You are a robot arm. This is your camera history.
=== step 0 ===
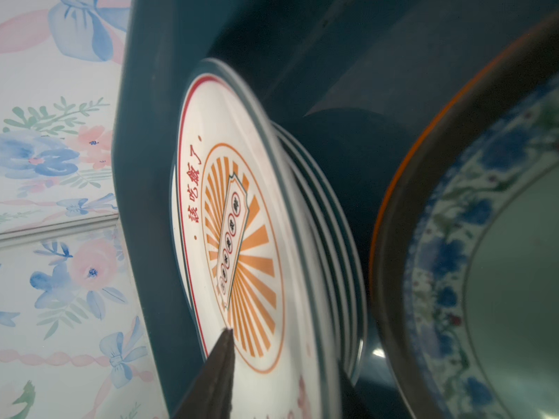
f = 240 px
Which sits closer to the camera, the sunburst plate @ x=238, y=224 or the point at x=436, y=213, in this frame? point at x=436, y=213
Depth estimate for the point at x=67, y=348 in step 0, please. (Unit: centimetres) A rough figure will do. 61
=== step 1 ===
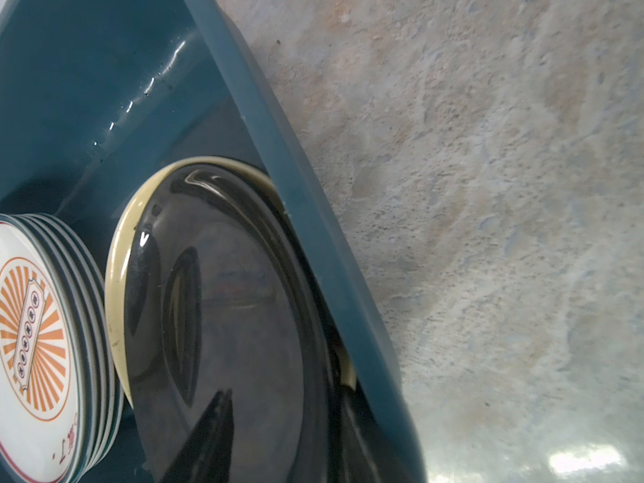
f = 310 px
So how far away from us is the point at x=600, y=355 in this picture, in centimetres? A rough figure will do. 13
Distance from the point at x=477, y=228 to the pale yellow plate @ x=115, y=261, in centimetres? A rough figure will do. 16
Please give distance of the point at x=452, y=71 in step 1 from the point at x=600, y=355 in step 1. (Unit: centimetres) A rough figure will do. 12
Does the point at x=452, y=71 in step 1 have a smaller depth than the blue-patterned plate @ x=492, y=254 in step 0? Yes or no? No.
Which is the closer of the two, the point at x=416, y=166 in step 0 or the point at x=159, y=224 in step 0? point at x=416, y=166 in step 0
